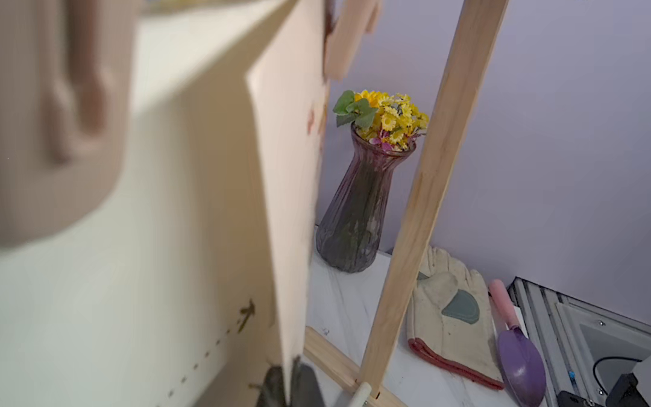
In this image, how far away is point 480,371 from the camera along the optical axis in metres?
0.59

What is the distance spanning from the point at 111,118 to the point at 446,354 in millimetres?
606

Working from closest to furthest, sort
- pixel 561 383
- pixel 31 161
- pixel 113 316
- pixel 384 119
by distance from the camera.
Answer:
pixel 31 161 → pixel 113 316 → pixel 384 119 → pixel 561 383

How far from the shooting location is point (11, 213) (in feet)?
0.15

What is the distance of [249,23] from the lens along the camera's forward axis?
0.06 m

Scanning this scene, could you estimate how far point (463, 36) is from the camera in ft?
0.95

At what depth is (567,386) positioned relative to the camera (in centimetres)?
62.5

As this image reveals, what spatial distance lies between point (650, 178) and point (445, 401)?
0.45 metres

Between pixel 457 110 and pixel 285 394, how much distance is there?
0.28 meters

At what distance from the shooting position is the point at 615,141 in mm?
636

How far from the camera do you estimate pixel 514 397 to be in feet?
1.91

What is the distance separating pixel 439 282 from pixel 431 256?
66 mm

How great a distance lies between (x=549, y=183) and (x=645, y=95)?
0.17 m

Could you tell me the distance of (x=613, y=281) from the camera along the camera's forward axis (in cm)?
75.6

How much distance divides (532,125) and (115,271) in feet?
2.27

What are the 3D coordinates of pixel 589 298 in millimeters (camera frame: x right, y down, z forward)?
(465, 152, 783)

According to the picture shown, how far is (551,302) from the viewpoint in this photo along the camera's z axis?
76.0cm

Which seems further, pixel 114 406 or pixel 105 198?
pixel 114 406

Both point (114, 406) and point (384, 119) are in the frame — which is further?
point (384, 119)

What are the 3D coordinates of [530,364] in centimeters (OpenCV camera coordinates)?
(27.7, 20.2, 60.6)

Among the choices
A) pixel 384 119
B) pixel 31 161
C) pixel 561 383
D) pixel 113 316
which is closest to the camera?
pixel 31 161

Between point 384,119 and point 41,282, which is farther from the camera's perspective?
point 384,119

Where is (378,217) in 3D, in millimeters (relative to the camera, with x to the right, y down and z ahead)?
(79, 16, 643)
